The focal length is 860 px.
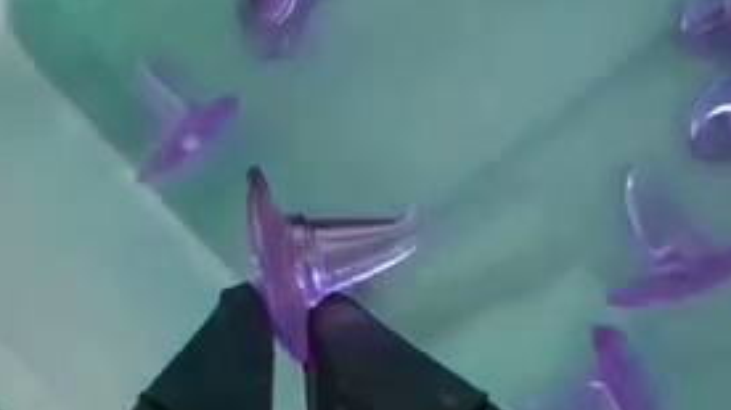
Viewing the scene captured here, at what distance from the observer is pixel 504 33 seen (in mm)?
149

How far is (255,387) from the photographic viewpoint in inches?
3.05

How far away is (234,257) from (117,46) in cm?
4.6

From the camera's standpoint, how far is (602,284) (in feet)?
0.517

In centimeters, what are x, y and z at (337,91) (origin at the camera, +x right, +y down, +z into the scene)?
(-0.5, -2.0, 15.4)

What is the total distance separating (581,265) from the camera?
15.7 centimetres

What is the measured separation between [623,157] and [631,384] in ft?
0.134

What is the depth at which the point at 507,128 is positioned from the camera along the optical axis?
15.3 centimetres

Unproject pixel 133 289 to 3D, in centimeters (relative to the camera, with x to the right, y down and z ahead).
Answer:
(-4.5, 1.7, 16.3)

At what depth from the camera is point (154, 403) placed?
73mm

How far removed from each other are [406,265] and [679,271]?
0.045 m

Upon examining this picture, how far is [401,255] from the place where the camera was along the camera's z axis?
16.0 centimetres

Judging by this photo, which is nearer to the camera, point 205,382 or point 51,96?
point 205,382

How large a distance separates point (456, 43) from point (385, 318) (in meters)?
0.052

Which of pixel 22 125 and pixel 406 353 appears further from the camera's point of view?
pixel 22 125

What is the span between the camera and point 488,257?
0.520 ft
